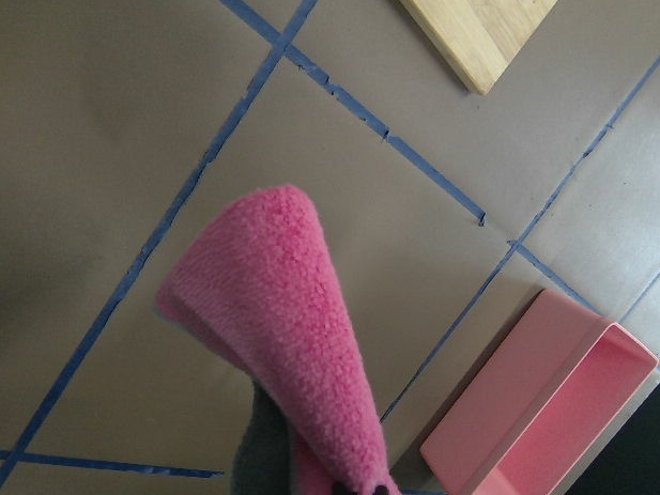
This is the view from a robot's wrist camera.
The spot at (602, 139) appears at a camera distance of 602 mm.
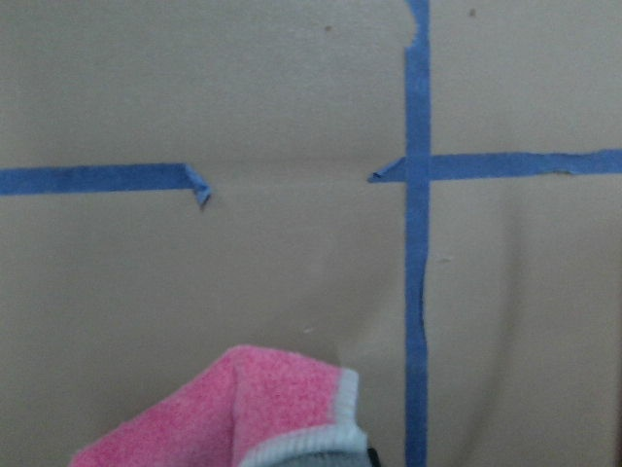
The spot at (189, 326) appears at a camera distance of 177 mm.
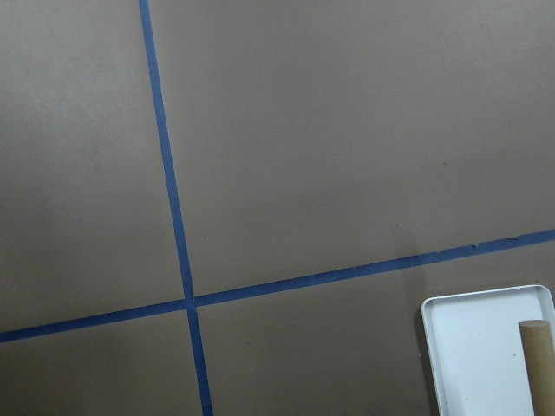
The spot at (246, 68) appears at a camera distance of 405 mm.
